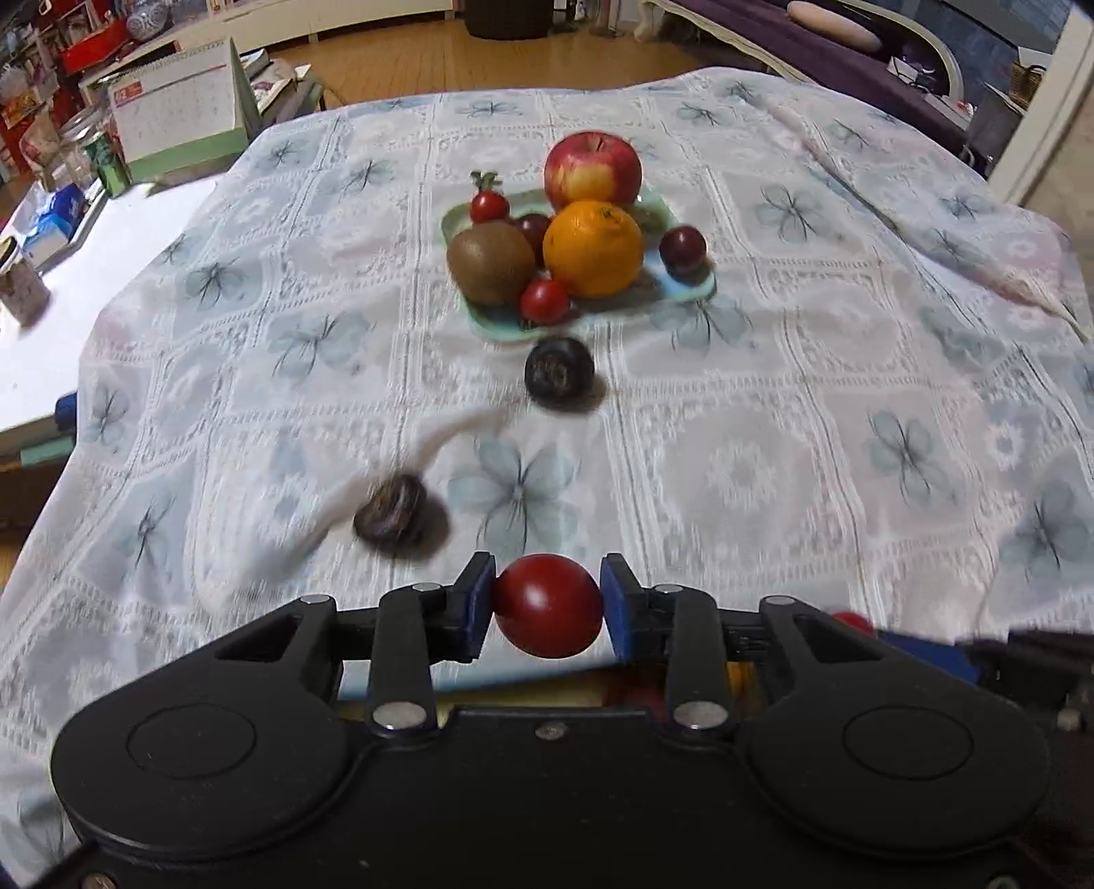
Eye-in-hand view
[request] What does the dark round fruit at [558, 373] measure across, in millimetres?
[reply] Around 42 mm.
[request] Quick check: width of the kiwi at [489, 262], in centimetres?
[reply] Around 5.7 cm.
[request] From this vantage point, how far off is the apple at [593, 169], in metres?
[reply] Around 0.329 m.
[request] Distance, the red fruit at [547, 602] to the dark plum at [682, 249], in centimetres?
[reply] Around 30.7 cm.
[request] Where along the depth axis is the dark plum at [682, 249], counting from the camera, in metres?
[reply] Around 0.353 m.
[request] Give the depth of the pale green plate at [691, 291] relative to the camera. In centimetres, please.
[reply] Around 36.4 cm.
